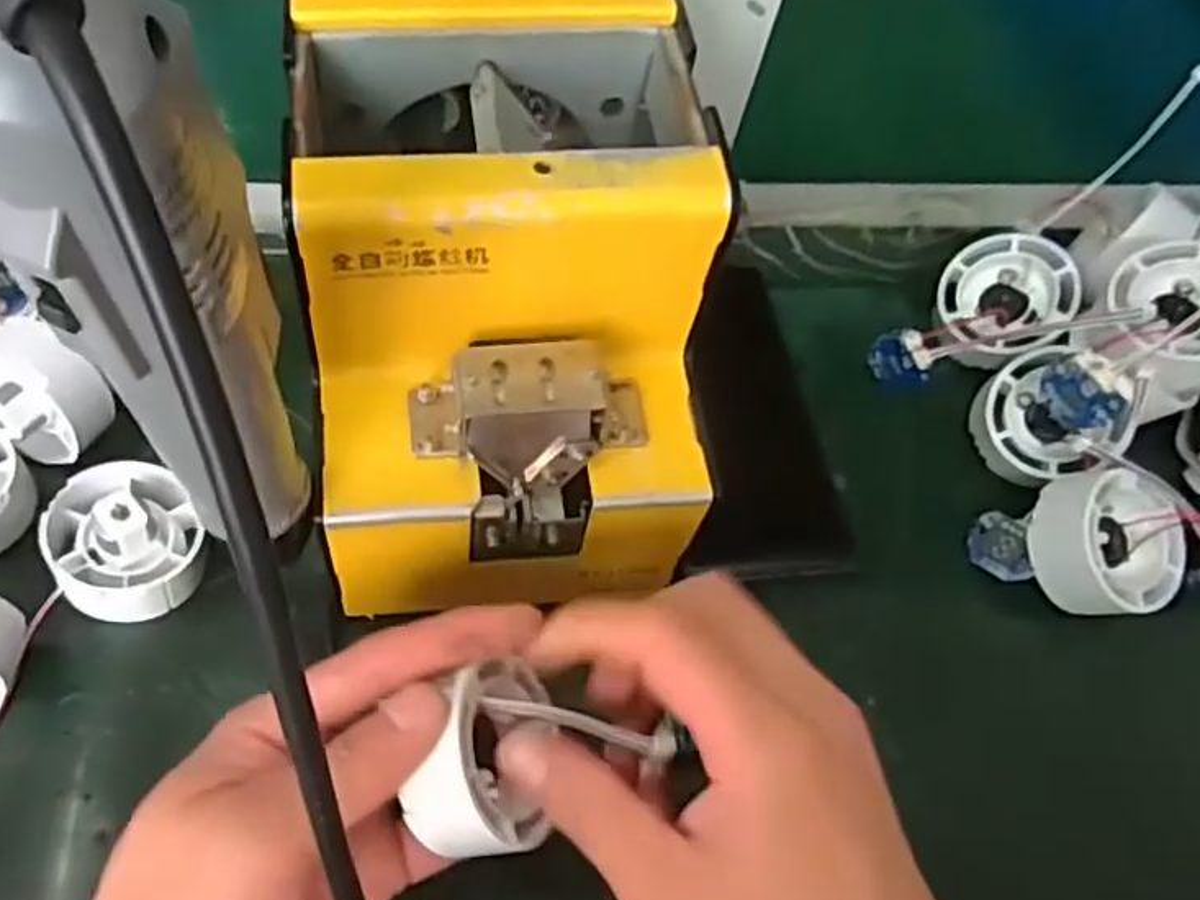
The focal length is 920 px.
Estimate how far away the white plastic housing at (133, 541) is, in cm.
33.3
